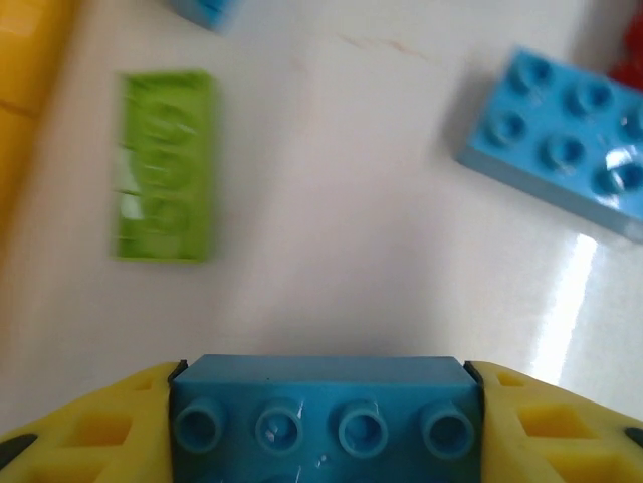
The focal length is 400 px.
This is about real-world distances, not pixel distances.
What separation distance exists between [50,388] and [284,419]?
0.124m

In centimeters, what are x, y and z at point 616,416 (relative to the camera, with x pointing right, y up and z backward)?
(4.9, -2.9, -6.5)

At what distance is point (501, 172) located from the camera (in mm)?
118

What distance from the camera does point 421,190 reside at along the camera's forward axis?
13.1cm

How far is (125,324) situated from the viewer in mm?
144

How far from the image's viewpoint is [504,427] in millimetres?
63

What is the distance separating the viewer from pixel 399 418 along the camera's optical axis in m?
0.071

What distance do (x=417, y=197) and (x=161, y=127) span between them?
90mm

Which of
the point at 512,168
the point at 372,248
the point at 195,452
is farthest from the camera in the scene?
the point at 372,248

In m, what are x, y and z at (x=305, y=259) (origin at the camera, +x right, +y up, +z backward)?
(-0.005, -0.006, -0.135)

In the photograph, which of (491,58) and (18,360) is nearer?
(491,58)

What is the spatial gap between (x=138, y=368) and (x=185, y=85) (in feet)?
0.335

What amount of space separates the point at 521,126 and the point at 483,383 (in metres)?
0.070

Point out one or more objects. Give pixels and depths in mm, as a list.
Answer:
- loose green brick (164, 166): 132 mm
- light blue brick (322, 394): 72 mm

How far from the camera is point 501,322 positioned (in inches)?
4.93

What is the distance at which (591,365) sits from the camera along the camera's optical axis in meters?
0.121

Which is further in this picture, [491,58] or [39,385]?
[39,385]

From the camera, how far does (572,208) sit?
0.119 metres
